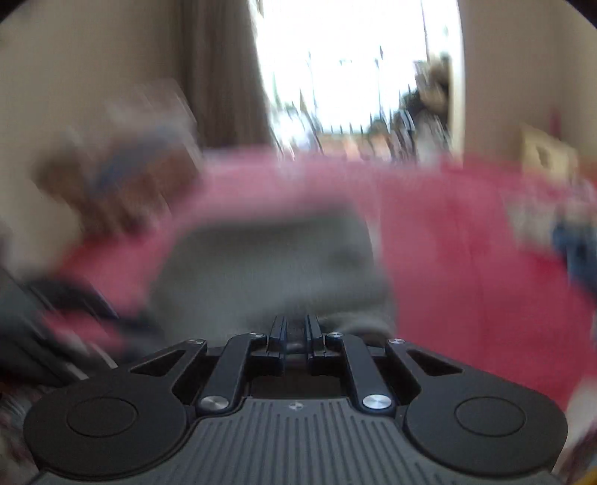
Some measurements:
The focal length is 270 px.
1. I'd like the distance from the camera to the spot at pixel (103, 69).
100.1 centimeters
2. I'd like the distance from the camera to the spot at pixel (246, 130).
158.0 centimeters
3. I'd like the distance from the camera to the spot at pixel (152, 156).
50.7 centimeters
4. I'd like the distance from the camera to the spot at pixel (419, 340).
22.1 centimeters
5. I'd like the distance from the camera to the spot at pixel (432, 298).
26.6 centimeters
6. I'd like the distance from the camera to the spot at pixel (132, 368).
6.5 centimeters
